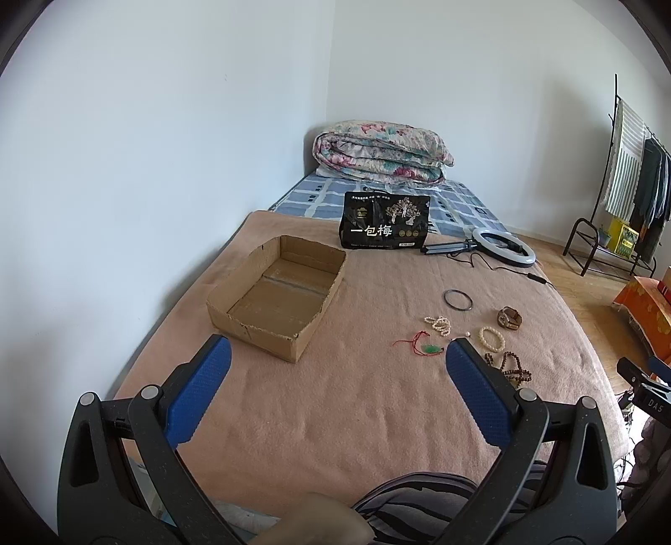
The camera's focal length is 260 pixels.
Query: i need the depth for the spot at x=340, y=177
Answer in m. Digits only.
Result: 1.312
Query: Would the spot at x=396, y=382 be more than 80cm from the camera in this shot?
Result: No.
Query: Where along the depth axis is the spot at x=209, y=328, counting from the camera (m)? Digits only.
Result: 0.403
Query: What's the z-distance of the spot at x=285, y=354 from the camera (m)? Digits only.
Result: 0.357
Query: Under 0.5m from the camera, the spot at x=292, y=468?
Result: Yes.
